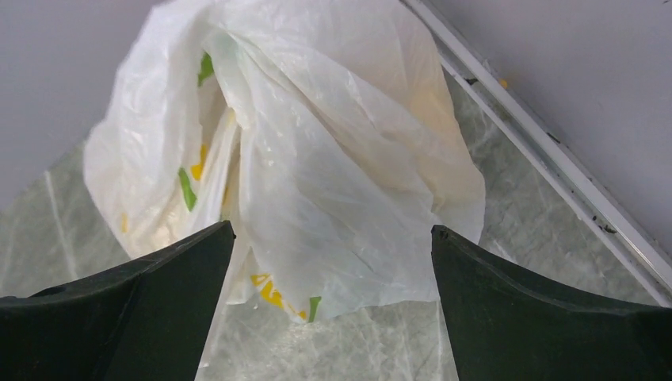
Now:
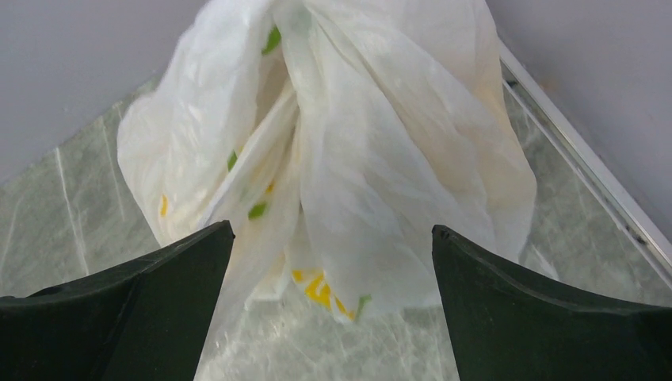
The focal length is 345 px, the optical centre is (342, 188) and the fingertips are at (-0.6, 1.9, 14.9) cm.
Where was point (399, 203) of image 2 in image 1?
[334, 209]
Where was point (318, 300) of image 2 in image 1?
[273, 302]
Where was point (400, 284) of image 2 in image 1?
[347, 285]
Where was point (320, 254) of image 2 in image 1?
[259, 260]
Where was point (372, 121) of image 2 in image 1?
[298, 133]
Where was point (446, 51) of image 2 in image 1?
[369, 63]
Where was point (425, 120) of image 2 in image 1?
[350, 129]
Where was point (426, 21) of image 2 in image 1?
[345, 36]
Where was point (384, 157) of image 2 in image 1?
[313, 166]
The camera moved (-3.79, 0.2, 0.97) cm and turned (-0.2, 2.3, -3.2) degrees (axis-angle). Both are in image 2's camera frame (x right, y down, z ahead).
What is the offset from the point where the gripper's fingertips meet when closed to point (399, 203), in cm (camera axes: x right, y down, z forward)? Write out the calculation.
In image 1: (334, 209)
Lens distortion: small
Without the rotation = (334, 209) rotated by (0.2, -2.3, 3.2) degrees = (319, 207)
Parallax in x = 319 - 399 = -80 px
Pixels from centre = 319 - 342 = -23 px
Depth = (focal length × move right - pixels from centre × move ahead) / parallax = (345 × (-3.79) - (-23) × 0.97) / (-80) = (-1307.55 - (-22.31)) / (-80) = -1285.24 / (-80) = 16.1 cm
Right of the camera = (x - centre x) × depth / focal length = (399 - 342) × 16.1 / 345 = 2.7 cm
Down from the camera = (y - centre y) × depth / focal length = (203 - 188) × 16.1 / 345 = 0.7 cm
Offset = (right, down, depth) - fingertips = (2.7, 0.7, 16.1) - (-0.6, 1.9, 14.9) = (3.3, -1.2, 1.2) cm
Between the fingers? no
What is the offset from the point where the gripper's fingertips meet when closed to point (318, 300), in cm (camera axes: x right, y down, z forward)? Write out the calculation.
In image 1: (273, 302)
Lens distortion: small
Without the rotation = (273, 302) rotated by (0.2, -2.3, 3.2) degrees = (252, 297)
Parallax in x = 252 - 318 = -66 px
Pixels from centre = 252 - 342 = -90 px
Depth = (focal length × move right - pixels from centre × move ahead) / parallax = (345 × (-3.79) - (-90) × 0.97) / (-66) = (-1307.55 - (-87.3)) / (-66) = -1220.25 / (-66) = 18.5 cm
Right of the camera = (x - centre x) × depth / focal length = (318 - 342) × 18.5 / 345 = -1.3 cm
Down from the camera = (y - centre y) × depth / focal length = (300 - 188) × 18.5 / 345 = 6.0 cm
Offset = (right, down, depth) - fingertips = (-1.3, 6.0, 18.5) - (-0.6, 1.9, 14.9) = (-0.7, 4.1, 3.6) cm
Between the fingers? no
